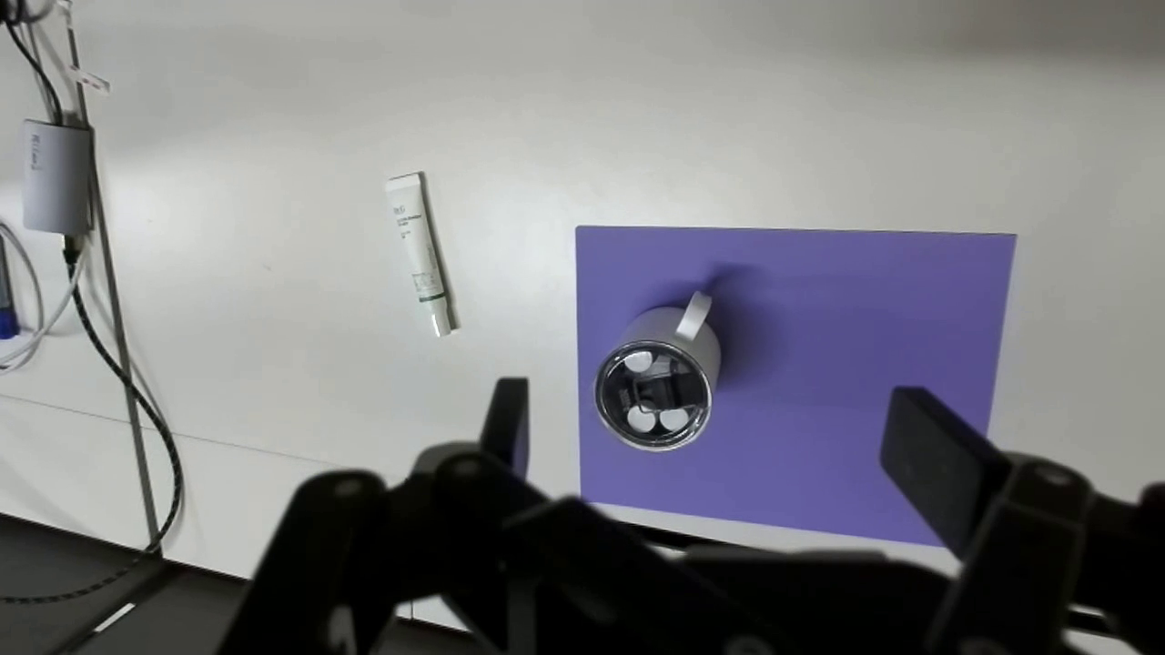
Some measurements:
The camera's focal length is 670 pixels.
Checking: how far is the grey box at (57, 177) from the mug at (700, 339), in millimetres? 638 millimetres
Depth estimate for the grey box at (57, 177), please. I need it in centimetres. 65.1 centimetres
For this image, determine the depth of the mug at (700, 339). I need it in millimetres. 498 millimetres
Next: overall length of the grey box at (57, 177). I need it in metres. 0.105 metres
